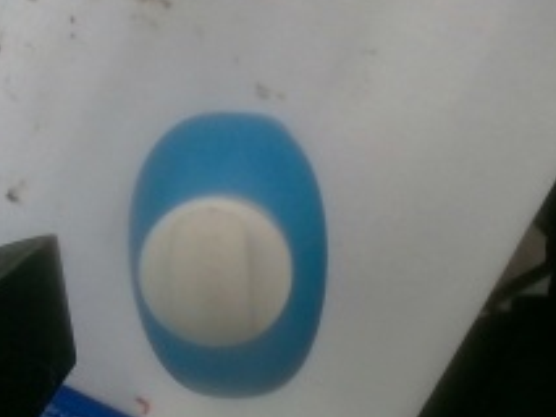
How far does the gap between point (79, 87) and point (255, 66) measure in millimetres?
92

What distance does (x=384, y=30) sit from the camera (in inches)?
11.65

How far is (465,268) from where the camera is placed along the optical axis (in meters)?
0.31

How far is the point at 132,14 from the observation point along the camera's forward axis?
0.969ft

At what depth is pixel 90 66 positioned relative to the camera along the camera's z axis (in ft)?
0.98

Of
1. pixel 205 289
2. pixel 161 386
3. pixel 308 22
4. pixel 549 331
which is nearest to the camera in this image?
pixel 205 289

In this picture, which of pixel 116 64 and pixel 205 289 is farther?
pixel 116 64

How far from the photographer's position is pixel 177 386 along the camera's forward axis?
320 mm

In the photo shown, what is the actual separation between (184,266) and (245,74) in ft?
0.66

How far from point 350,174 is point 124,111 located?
12.3cm

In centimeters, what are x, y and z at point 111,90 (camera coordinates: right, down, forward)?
(-8.6, -6.1, 30.0)

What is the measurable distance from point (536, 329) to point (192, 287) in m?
0.39

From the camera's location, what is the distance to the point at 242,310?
4.57 inches

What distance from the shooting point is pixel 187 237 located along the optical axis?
4.43 inches

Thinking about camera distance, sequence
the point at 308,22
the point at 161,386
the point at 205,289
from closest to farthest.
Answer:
the point at 205,289 < the point at 308,22 < the point at 161,386

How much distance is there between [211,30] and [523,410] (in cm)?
34.5

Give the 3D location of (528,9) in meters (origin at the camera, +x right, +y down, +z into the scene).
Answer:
(0.129, -0.103, 0.295)

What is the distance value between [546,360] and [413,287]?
18.2 cm

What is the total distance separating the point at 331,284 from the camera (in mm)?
312

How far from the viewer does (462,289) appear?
12.32 inches

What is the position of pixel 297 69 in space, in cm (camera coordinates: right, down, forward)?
(1.0, -7.2, 29.8)

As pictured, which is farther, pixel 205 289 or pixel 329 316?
pixel 329 316

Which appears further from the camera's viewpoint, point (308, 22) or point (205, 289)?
point (308, 22)
